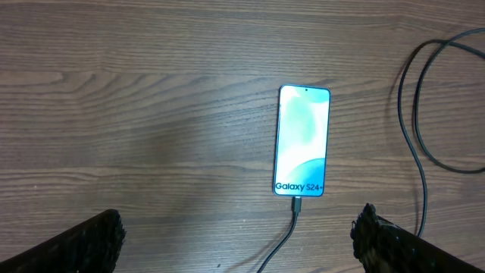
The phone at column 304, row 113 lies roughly 280mm from the fingertips.
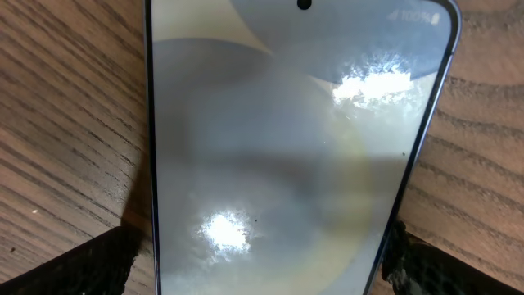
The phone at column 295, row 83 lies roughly 57mm from the fingertips.
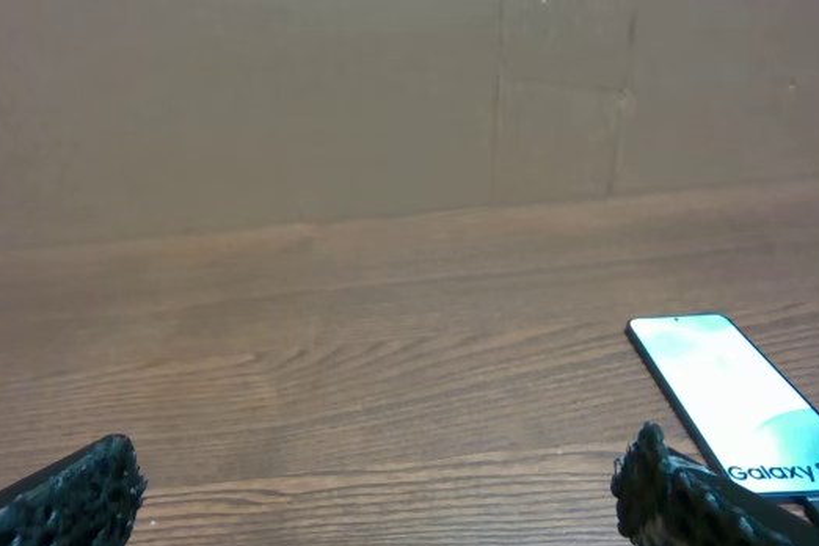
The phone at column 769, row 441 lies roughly 292mm from the fingertips.
